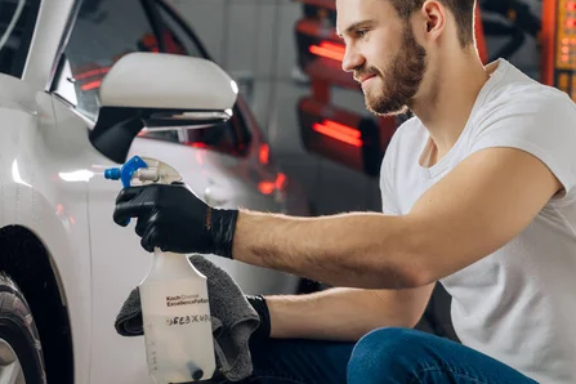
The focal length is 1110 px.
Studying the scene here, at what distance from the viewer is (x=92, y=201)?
1.92 meters

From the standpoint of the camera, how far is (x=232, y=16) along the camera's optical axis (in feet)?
26.2

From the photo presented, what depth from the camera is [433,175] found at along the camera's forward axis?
1850 millimetres

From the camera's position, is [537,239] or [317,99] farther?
[317,99]

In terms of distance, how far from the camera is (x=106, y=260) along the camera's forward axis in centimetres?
195

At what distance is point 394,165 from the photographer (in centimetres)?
205

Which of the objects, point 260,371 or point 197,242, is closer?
point 197,242

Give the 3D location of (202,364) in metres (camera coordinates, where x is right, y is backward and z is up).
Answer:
(-0.13, -1.67, -0.26)

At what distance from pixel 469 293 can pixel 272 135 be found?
6.09 m

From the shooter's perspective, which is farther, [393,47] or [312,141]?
[312,141]

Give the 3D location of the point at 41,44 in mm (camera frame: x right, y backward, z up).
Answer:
(-445, -1987, 267)

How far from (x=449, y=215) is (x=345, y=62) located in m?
0.40

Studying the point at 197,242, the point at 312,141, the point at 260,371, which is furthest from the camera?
the point at 312,141

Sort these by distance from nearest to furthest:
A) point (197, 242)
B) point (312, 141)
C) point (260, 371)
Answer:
point (197, 242)
point (260, 371)
point (312, 141)

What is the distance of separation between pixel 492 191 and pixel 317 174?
6.42 meters

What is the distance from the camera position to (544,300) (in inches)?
67.5

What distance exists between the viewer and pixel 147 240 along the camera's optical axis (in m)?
1.58

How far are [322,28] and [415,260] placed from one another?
4.31 m

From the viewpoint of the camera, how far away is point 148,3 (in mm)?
2721

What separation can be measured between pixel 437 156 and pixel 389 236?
1.37 ft

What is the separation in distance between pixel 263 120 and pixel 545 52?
2.94m

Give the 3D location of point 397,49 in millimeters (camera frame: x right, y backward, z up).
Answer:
(176, -1777, 229)

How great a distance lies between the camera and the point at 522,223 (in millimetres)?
1579
